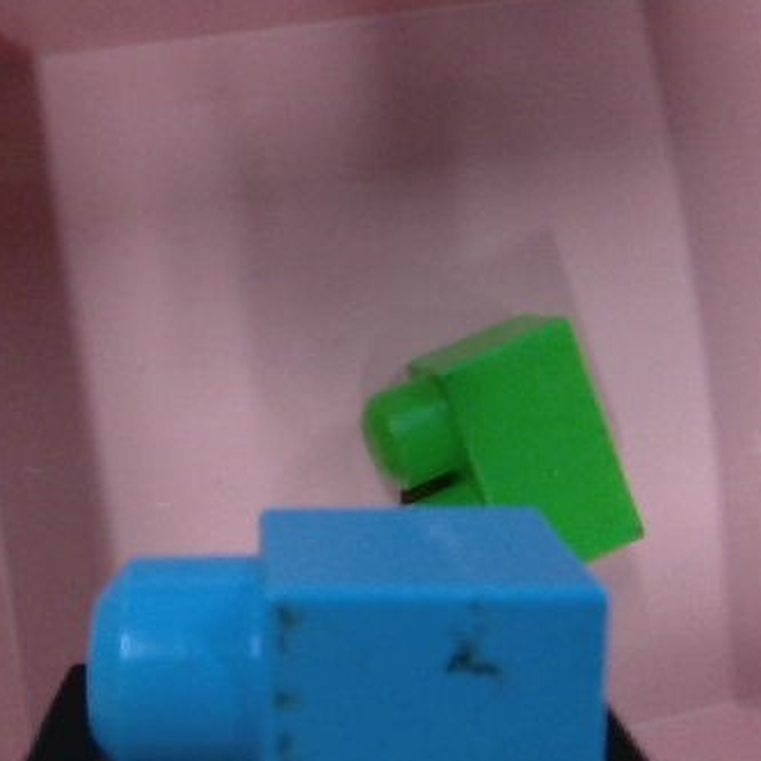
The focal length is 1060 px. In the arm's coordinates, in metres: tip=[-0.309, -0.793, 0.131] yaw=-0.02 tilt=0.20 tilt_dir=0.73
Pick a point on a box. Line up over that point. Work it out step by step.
Box: pixel (197, 138)
Going straight down, the gripper lands at: (334, 704)
Gap right in the image ≈ -0.006 m
Gap up in the image ≈ 0.115 m
Image right, in the arm's axes = (cos(yaw), sin(yaw)) = (cos(-0.02), sin(-0.02)) = (1.000, -0.020)
Image up, in the arm's axes = (-sin(yaw), cos(yaw)) = (0.020, 1.000)
Move = gap right * image right + gap up * image up = -0.006 * (1.000, -0.020) + 0.115 * (0.020, 1.000) = (-0.004, 0.115) m
New position = tip + move = (-0.309, -0.793) + (-0.004, 0.115) = (-0.313, -0.678) m
Length of the move = sqrt((-0.004)^2 + 0.115^2) = 0.115 m
Lined up before the move (within 0.02 m)? 0.115 >= 0.02, so no
